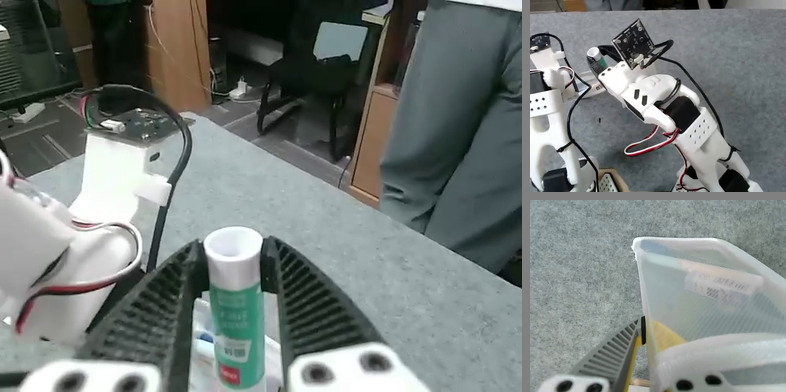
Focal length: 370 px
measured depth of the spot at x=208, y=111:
2033 mm
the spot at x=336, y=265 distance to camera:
466 mm
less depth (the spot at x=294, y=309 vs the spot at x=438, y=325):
The spot at x=294, y=309
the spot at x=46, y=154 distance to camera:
1682 mm
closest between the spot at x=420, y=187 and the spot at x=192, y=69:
The spot at x=420, y=187
